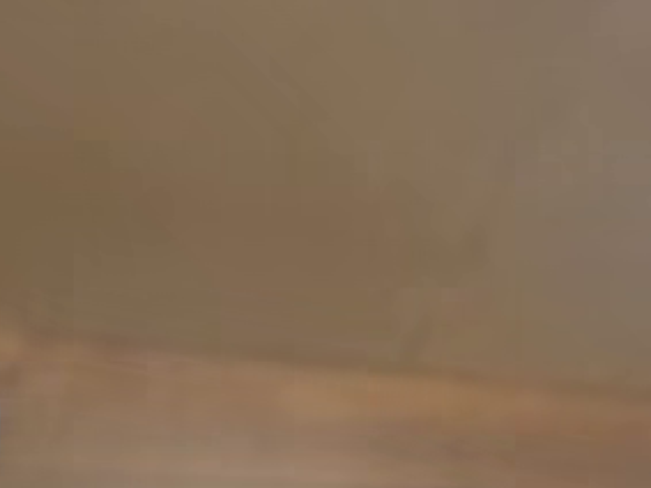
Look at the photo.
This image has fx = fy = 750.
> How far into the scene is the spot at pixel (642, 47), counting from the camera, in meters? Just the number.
0.651
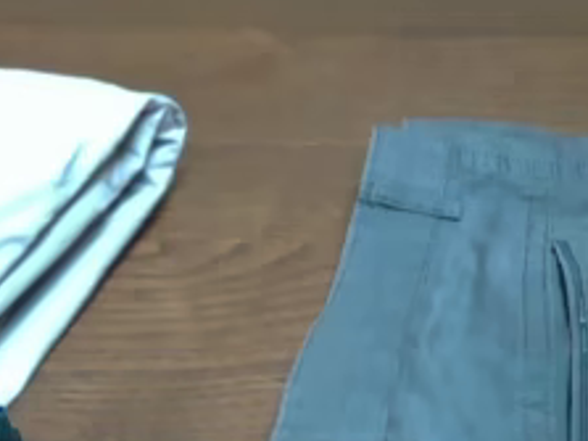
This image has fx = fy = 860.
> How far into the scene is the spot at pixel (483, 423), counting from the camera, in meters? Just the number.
0.280
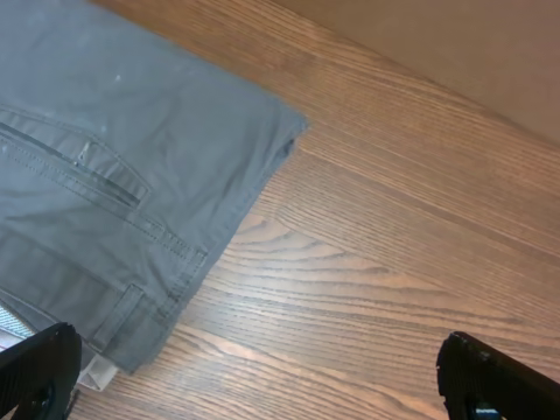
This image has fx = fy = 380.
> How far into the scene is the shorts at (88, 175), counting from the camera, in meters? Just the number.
0.286
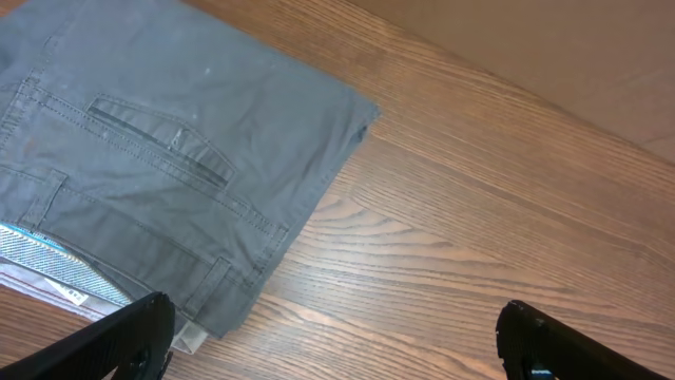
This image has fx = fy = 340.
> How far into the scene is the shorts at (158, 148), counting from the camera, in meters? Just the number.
0.290
